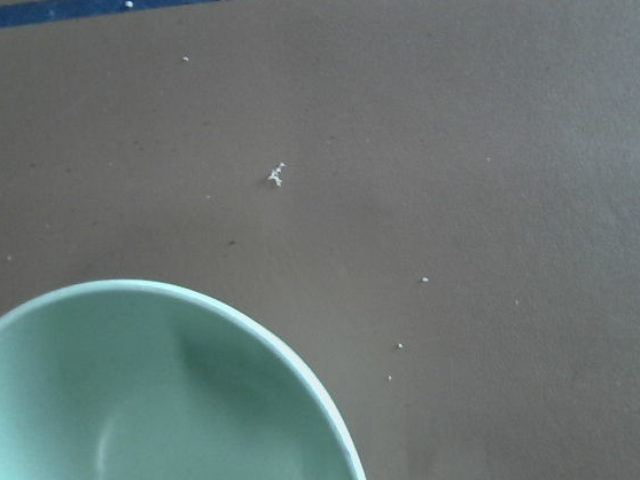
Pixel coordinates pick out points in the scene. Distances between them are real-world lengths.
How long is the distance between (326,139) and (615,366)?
0.124 m

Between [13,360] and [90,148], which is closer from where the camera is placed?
[13,360]

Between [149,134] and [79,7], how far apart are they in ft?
0.208

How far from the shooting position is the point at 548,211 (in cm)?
18.0

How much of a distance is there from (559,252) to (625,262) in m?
0.021

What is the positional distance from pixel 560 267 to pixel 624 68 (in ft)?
0.236

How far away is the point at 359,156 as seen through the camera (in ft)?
0.627

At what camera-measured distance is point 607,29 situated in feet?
0.593

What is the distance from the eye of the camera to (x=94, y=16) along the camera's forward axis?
21.3cm

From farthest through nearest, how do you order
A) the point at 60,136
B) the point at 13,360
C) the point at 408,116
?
1. the point at 60,136
2. the point at 408,116
3. the point at 13,360

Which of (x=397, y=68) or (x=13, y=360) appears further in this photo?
(x=397, y=68)

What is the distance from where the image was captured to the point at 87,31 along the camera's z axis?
213 mm

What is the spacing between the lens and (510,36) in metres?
0.186

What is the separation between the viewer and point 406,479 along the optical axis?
0.181 m

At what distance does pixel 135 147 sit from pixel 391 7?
111 mm

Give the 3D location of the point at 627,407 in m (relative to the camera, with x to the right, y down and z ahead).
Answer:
(0.099, 0.054, 0.172)

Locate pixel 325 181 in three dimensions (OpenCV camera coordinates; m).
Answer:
(0.002, -0.021, 0.193)

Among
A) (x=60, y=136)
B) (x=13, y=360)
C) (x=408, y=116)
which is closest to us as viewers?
(x=13, y=360)

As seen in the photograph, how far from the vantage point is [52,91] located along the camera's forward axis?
214 millimetres

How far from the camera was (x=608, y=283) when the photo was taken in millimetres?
175

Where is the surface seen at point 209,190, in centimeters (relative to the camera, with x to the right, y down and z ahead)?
(-4.2, -1.9, 19.9)

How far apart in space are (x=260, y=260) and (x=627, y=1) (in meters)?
0.157

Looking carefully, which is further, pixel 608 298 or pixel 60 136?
pixel 60 136
